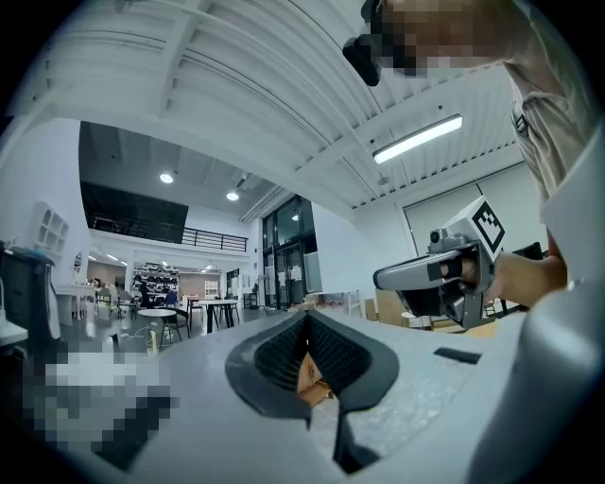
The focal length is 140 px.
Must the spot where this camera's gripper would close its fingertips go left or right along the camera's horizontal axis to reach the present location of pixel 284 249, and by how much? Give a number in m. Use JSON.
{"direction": "left", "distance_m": 0.812}

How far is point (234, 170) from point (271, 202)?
2.296 meters

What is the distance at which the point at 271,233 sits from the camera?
6926 millimetres

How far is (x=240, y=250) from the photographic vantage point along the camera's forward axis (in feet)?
24.256

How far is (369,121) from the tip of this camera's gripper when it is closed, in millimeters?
2000

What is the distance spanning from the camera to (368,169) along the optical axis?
2.120 metres

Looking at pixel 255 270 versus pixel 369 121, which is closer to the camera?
pixel 369 121

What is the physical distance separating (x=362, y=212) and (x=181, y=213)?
7.878 meters

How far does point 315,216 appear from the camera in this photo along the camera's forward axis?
177.39 inches

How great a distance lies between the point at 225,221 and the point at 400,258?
7907 mm

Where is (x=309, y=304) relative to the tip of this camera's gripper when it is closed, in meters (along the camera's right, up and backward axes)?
(0.149, -1.612, -3.323)

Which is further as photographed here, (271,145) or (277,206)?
(277,206)

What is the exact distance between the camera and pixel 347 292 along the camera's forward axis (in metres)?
2.726

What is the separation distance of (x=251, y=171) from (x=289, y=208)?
4.637 metres

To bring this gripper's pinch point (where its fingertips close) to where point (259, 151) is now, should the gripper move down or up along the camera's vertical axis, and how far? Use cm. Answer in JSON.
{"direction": "up", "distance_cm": 116.2}

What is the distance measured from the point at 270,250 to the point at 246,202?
133.92 inches

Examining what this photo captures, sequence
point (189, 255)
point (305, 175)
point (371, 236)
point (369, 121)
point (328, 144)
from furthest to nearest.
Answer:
point (189, 255) → point (371, 236) → point (305, 175) → point (328, 144) → point (369, 121)

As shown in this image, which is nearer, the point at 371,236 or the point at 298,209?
the point at 371,236

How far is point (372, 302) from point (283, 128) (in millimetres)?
3520

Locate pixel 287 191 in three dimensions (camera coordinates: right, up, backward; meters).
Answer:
(-0.635, 1.968, -5.617)

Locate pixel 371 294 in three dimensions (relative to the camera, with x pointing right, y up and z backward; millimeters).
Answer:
(1553, -1247, -2933)

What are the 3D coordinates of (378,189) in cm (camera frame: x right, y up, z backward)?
(157.8, 105.4, -270.4)

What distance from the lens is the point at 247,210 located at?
7.787m

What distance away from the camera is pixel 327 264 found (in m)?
3.929

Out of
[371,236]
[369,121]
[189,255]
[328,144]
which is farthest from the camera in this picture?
[189,255]

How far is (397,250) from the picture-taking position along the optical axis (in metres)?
2.710

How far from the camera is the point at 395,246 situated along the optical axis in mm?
2745
